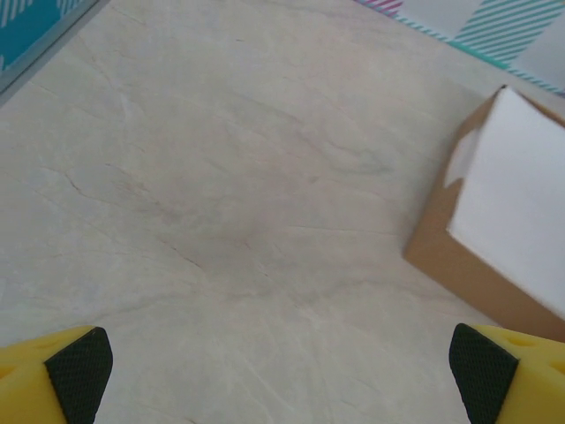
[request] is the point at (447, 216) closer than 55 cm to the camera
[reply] yes
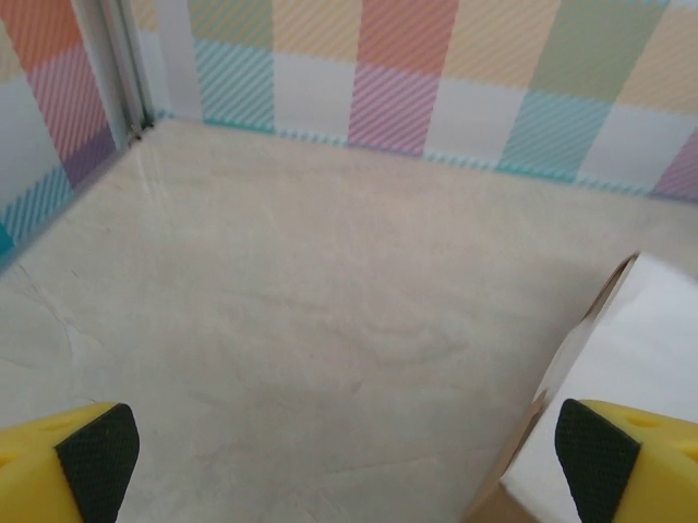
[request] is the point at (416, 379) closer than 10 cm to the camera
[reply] no
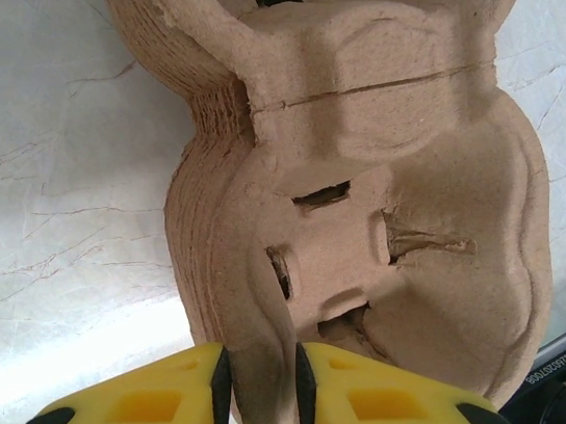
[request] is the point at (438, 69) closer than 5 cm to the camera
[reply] no
